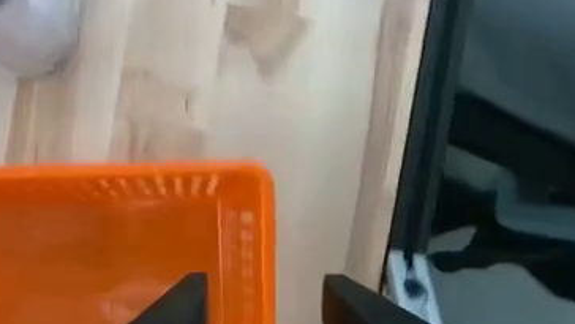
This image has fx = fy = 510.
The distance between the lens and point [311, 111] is 26.2 centimetres.
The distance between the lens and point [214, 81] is 25.1 centimetres.
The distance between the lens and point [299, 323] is 25.8 centimetres.
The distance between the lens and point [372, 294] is 9.4 centimetres.
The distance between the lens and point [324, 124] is 26.3 centimetres.
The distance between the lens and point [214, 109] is 25.1 centimetres.
